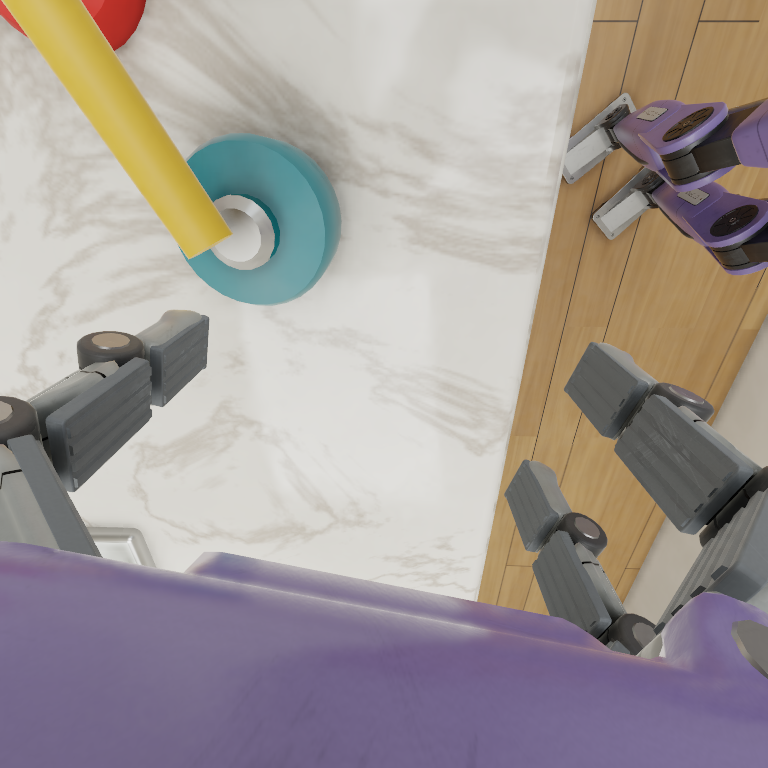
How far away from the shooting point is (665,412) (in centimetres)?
9.9

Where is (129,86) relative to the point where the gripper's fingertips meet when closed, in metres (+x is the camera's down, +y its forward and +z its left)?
(-0.118, 0.009, 0.101)

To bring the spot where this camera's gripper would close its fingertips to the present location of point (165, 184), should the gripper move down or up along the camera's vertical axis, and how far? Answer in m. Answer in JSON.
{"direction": "up", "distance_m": 0.084}

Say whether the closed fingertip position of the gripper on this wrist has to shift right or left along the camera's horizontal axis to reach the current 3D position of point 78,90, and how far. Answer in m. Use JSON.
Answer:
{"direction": "left", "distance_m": 0.116}

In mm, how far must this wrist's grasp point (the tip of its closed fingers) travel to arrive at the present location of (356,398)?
204

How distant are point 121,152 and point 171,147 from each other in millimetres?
19

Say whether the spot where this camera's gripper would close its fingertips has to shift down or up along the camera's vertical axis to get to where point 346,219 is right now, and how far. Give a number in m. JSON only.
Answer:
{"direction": "up", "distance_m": 0.117}

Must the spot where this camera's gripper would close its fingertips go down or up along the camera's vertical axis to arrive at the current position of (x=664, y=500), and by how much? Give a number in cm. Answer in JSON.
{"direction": "down", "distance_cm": 2.7}

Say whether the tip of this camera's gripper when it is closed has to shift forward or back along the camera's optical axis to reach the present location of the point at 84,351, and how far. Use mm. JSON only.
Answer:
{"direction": "back", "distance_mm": 49}

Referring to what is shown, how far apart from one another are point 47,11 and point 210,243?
0.09m

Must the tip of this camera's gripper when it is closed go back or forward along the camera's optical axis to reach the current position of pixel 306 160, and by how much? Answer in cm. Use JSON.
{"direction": "forward", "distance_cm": 8.9}

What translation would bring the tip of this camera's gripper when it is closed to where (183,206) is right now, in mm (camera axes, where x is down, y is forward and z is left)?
(-77, 22, 86)

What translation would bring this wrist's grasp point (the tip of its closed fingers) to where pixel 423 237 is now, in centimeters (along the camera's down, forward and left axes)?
(-10.6, 13.5, -2.9)

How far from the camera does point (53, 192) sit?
0.898 ft

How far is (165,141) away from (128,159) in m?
0.02

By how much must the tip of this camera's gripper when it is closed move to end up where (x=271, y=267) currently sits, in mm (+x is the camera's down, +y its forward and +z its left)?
(-72, 95, 69)

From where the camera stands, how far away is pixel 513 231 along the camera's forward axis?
0.916ft

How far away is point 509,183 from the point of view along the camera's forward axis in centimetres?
26.4

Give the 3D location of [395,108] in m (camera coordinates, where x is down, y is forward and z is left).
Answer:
(-0.173, 0.246, -0.007)

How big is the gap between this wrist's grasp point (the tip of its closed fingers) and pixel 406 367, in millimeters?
188
